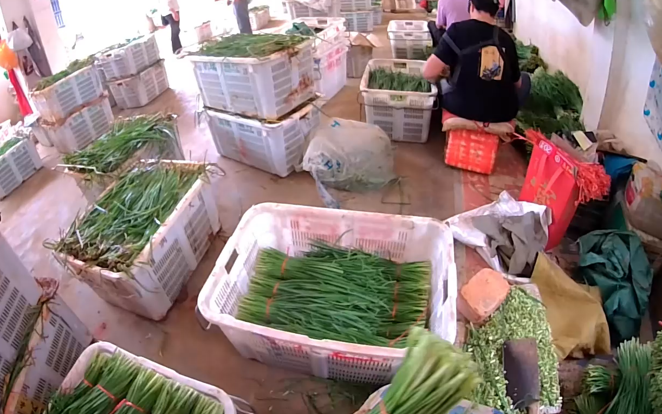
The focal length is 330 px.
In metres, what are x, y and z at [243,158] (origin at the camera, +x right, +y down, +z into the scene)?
(-0.524, -0.289, 1.932)

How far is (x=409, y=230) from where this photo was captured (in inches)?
43.02

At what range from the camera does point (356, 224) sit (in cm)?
110.6

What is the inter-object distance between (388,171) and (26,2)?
455.9 cm

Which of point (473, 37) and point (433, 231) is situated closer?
point (433, 231)

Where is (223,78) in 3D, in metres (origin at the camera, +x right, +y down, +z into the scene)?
(-0.553, -0.685, 1.604)

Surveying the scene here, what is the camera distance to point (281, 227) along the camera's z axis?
118.5 cm

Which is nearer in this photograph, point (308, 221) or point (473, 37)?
point (308, 221)

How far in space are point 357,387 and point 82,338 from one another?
1.038 m

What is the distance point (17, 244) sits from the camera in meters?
1.483

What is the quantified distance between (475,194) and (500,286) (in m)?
0.958

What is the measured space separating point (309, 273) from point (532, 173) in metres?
1.122

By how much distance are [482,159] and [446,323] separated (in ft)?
4.316

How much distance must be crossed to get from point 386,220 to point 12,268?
1.222 metres

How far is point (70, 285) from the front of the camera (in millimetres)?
1242

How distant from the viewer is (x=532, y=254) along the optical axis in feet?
3.993

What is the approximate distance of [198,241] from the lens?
134.8 centimetres

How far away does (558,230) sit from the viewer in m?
1.308

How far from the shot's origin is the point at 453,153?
1.865 meters

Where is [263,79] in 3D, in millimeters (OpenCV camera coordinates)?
(-305, -601, 1465)
